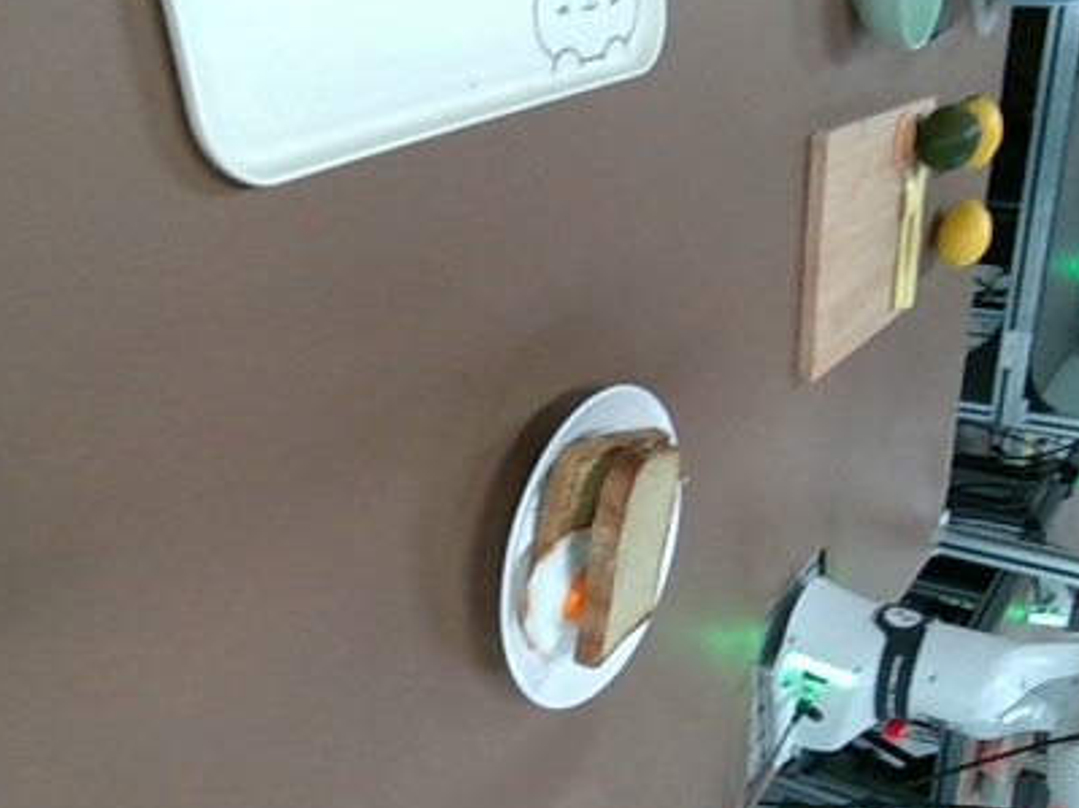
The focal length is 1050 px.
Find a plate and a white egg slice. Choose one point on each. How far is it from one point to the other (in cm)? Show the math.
Plate: pixel (555, 685), depth ~ 71.0 cm
White egg slice: pixel (555, 571), depth ~ 67.6 cm
Offset across the image ~ 7.9 cm
Depth offset = 71.0 - 67.6 = 3.4 cm
Distance = sqrt(offset across the image**2 + depth offset**2) = sqrt(7.9**2 + 3.4**2) = 8.6 cm
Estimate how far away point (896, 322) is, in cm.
128.0
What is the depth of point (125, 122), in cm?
39.8
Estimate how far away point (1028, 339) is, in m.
2.12
